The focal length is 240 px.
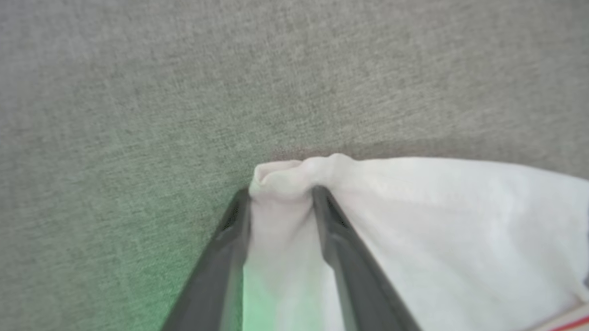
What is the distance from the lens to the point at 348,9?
0.10 m

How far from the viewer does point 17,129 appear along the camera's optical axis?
0.299ft

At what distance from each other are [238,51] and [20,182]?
10.7cm

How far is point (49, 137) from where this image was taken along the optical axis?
9.3cm

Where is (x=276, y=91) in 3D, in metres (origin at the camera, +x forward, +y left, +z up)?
(0.105, 0.008, 0.032)

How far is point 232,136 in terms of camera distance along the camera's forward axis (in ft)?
0.34

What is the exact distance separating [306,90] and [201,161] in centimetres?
5.5

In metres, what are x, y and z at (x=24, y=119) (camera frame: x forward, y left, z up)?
(0.091, 0.111, 0.019)

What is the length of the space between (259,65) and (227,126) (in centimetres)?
2.9

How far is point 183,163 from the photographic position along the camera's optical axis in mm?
102

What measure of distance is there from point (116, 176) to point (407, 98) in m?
0.13

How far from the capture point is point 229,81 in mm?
102

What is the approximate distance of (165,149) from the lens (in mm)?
101

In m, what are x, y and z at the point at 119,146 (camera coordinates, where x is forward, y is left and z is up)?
(0.098, 0.073, 0.008)

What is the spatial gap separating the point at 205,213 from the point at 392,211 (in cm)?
7.9

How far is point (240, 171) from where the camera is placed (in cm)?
10.6

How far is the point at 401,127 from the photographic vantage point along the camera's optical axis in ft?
0.37

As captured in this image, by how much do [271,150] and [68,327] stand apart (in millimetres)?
120
